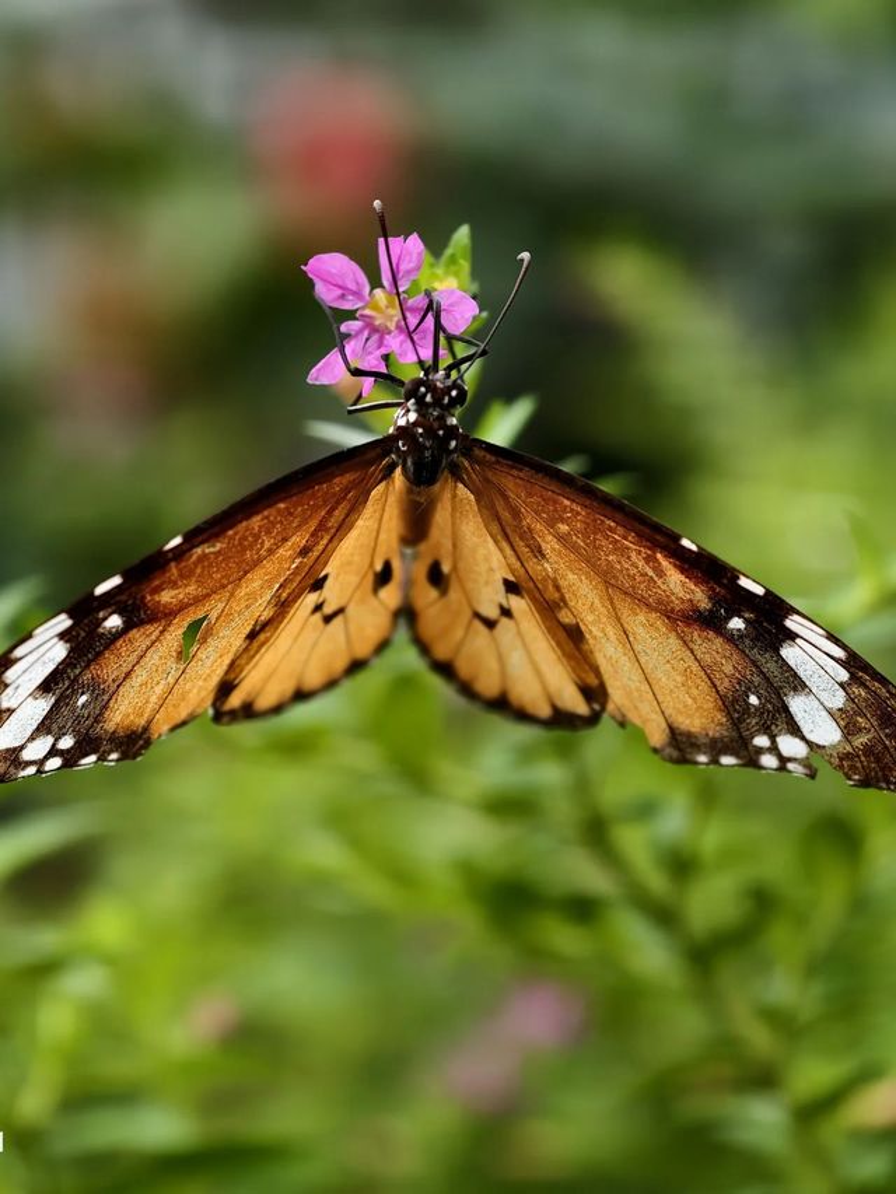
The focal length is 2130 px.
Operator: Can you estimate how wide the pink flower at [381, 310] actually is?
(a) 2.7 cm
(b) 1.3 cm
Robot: (b) 1.3 cm
